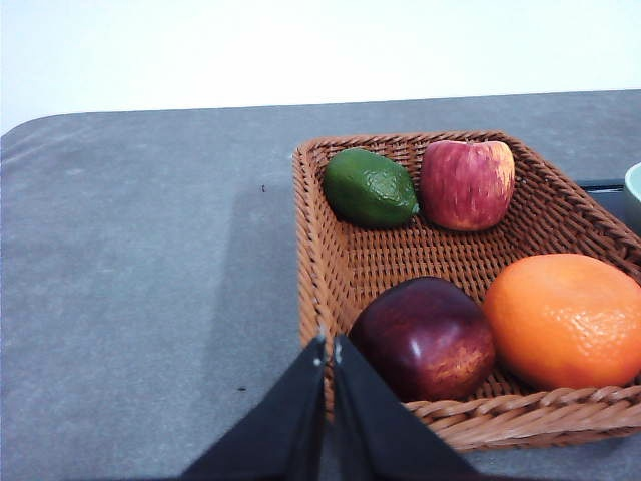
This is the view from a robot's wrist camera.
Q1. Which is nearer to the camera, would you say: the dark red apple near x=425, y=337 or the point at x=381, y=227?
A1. dark red apple near x=425, y=337

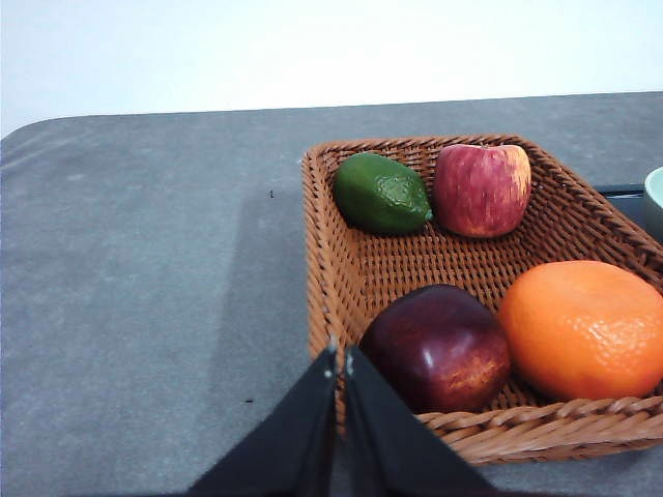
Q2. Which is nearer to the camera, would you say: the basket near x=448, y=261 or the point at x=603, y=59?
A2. basket near x=448, y=261

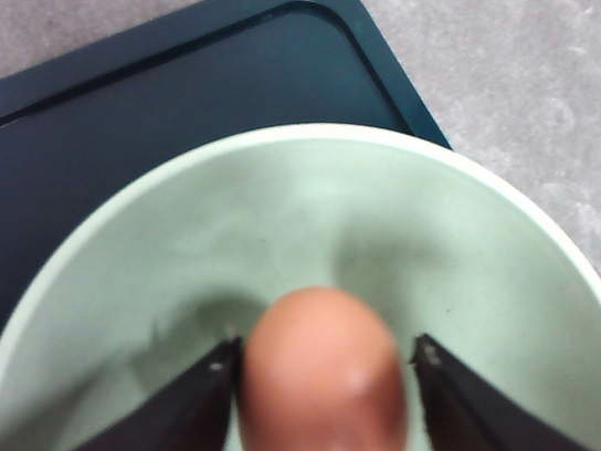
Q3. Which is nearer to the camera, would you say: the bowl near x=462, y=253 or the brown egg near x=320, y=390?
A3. brown egg

